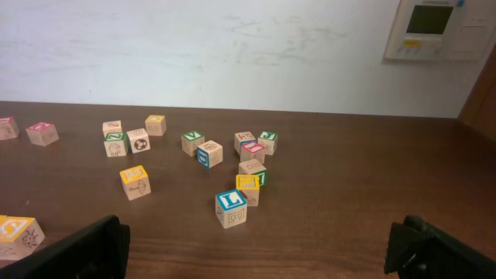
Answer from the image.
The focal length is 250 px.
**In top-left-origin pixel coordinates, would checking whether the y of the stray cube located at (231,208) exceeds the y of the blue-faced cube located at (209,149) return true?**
Yes.

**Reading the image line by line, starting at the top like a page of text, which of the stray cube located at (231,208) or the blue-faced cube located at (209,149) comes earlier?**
The blue-faced cube.

